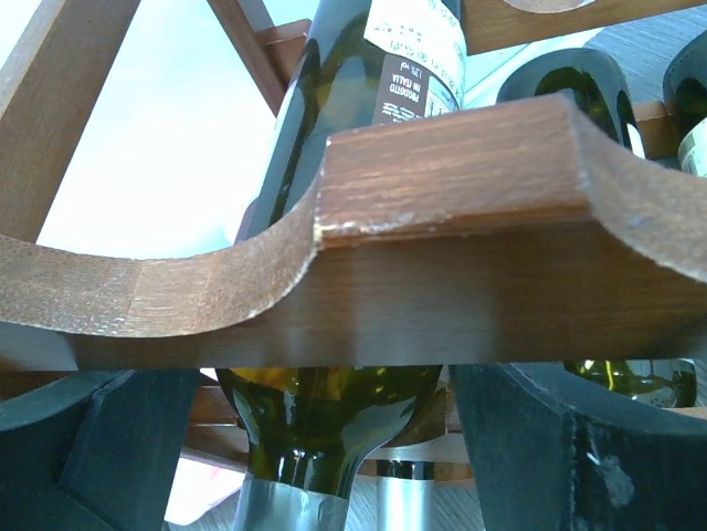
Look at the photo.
<question>To set a sponge in the same half of the image as the part of the wine rack at (510, 246), should the robot put it in the right or left half?</question>
<answer>right</answer>
<question>Is the claim 'the wine rack at (510, 246) is not on the right side of the photo' correct?</question>
<answer>no</answer>
